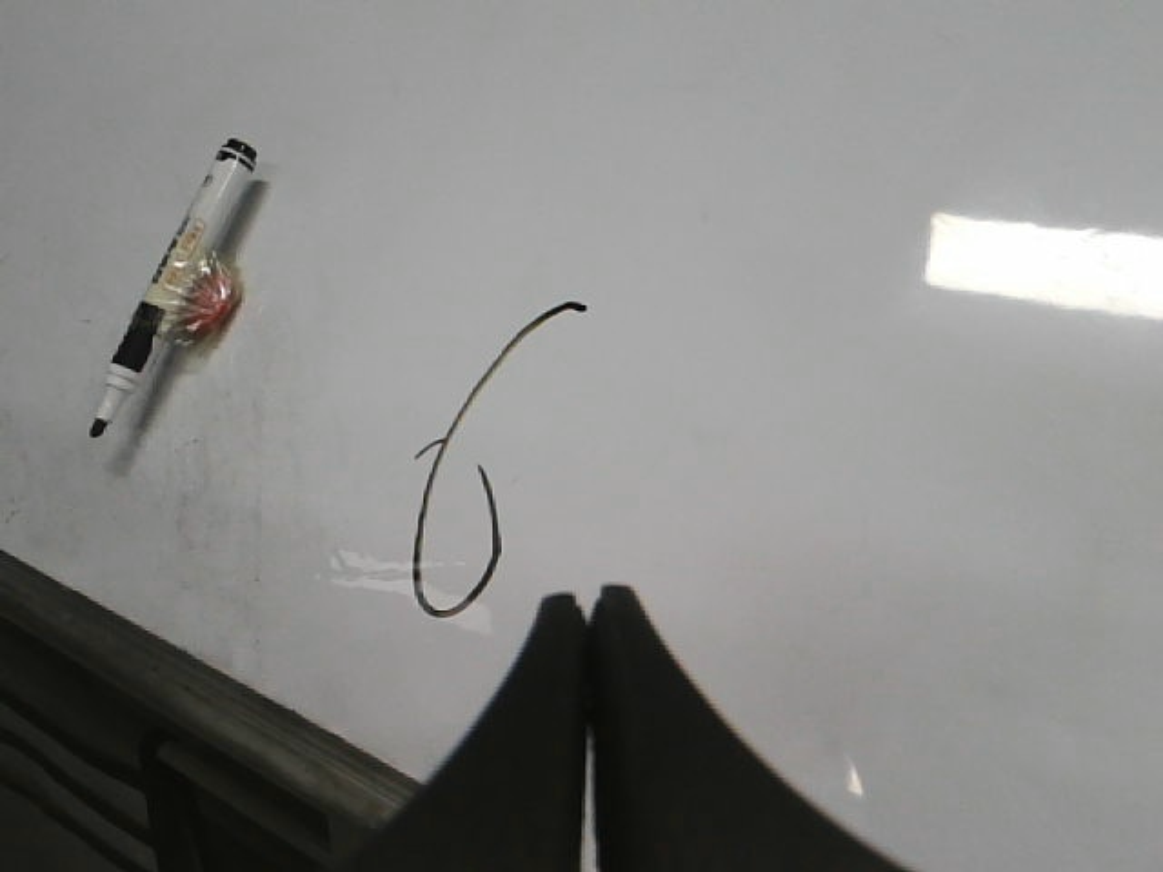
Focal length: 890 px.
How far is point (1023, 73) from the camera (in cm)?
27.9
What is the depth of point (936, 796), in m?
0.23
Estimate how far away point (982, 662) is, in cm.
23.1
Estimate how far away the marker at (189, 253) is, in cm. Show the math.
True span ≈ 14.1 cm
Opposite edges: (93, 436), (247, 144)
Span in the image = sqrt((247 - 93)^2 + (436 - 144)^2) = 330 px
Depth = focal length * true span / span in the image = 890 * 14.1 / 330 = 38.0 cm
